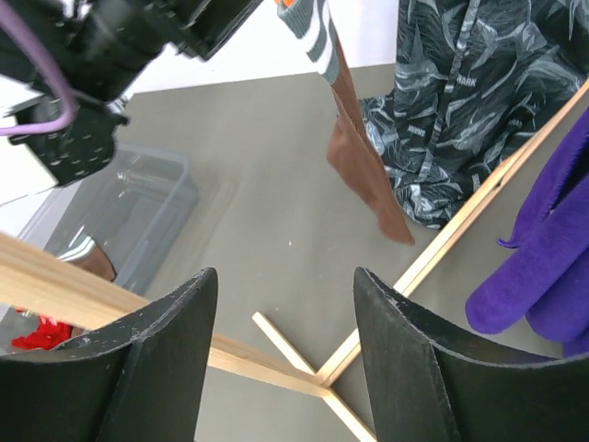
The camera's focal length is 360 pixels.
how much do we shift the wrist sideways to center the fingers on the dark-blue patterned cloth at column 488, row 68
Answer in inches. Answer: 8.3 inches to the right
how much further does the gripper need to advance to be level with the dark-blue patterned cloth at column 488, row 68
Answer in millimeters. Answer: 289 millimeters
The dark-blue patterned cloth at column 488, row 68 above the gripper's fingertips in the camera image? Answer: yes
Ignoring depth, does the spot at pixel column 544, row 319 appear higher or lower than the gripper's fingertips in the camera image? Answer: lower
